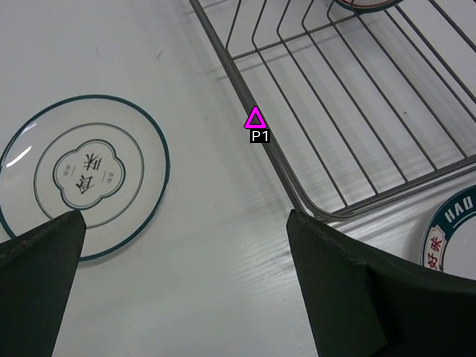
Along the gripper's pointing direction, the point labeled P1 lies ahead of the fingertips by 19.1 centimetres.
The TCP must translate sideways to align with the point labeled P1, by 6.6 centimetres to the right.
